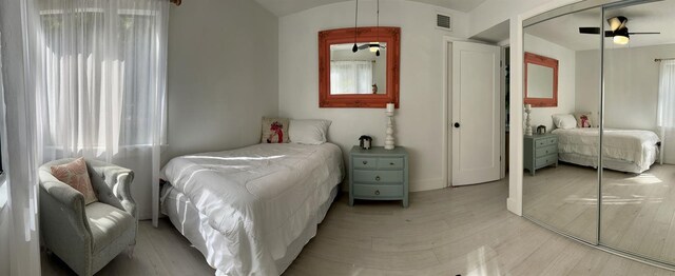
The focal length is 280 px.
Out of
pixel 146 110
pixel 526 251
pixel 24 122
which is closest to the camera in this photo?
pixel 24 122

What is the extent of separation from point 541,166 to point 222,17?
3.48m

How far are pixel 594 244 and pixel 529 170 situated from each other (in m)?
0.74

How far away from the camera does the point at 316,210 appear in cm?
229

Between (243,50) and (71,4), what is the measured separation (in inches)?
56.2

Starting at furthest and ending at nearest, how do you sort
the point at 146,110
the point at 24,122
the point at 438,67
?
the point at 438,67 > the point at 146,110 > the point at 24,122

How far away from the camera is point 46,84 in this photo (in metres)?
2.04

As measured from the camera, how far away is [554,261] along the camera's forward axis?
1.95m

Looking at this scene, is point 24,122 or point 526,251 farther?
point 526,251

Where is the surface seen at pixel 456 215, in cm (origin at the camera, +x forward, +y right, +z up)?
(279, 118, -77)

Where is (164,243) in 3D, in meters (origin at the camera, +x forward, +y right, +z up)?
(2.20, -1.36, -0.83)

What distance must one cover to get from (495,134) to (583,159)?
158 centimetres

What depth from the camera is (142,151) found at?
2521mm

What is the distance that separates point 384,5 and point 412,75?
0.93m

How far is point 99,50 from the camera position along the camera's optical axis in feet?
7.41

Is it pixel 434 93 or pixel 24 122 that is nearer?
pixel 24 122

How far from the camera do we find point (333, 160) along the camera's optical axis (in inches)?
122

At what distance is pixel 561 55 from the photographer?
2.46 metres

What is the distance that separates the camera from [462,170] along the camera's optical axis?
12.3 ft

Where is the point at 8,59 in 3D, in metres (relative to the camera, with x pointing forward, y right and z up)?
(1.11, -1.30, 0.31)

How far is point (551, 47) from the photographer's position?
2508mm

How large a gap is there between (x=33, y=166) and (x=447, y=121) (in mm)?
3740

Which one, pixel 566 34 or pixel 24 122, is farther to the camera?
pixel 566 34
